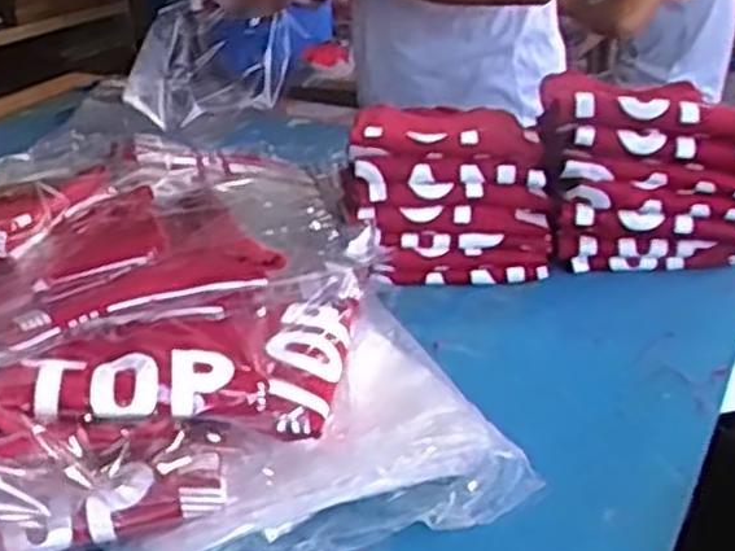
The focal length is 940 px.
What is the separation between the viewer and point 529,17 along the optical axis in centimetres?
126.4

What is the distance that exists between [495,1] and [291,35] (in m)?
0.27

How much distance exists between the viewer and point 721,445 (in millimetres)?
777

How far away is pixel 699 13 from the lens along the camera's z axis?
205.8 centimetres

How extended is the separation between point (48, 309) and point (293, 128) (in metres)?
0.75

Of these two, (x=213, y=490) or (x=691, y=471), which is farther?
(x=691, y=471)

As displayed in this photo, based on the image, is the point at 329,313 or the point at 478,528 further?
the point at 329,313

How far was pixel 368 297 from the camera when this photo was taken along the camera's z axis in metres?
0.85

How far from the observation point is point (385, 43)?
1.41m

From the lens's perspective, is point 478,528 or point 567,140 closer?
point 478,528

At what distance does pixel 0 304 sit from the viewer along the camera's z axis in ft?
2.27

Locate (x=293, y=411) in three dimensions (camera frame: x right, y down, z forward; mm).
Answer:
(-53, 97, 674)

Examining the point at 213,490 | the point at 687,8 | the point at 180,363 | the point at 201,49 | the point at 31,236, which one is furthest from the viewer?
the point at 687,8

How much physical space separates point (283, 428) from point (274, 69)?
680 mm

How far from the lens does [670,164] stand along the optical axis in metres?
0.86

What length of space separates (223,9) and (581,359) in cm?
72.9

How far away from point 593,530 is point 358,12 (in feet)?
3.23

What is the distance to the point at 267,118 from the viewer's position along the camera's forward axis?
57.40 inches

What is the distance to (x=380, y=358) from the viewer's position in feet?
2.57

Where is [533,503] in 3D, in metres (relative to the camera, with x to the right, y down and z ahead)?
(0.109, 0.150, 0.625)

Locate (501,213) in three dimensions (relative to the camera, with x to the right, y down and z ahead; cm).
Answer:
(12.6, -5.9, 89.2)

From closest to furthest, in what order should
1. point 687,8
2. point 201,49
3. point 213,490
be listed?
point 213,490, point 201,49, point 687,8

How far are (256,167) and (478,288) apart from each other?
1.019 ft
